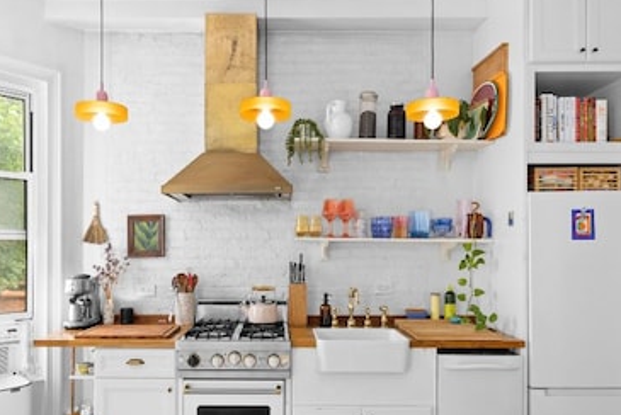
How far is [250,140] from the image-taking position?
366 cm

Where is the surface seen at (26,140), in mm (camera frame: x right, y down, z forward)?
(-1911, -446, 3756)

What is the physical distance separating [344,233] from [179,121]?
1405mm

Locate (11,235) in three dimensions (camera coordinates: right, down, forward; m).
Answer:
(-1.95, 0.18, 3.59)

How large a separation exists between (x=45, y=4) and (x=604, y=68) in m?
3.49

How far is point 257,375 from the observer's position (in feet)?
10.3

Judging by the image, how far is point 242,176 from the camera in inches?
134

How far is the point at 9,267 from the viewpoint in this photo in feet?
11.7

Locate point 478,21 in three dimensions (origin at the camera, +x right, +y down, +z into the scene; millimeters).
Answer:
(1117, -1233, 3984)

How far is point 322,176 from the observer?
13.2ft

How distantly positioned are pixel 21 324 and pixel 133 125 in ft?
5.05

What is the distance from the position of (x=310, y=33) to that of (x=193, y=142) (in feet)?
3.68

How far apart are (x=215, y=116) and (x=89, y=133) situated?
0.99m

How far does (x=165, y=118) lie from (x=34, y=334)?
5.63ft

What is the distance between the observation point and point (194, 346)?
3.11m

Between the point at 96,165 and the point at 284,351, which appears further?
the point at 96,165

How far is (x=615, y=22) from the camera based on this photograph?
11.0 feet

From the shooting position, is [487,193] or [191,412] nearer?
[191,412]

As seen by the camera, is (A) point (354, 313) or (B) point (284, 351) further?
(A) point (354, 313)

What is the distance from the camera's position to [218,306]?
3.83 metres

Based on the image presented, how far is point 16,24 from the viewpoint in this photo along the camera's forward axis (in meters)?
3.67
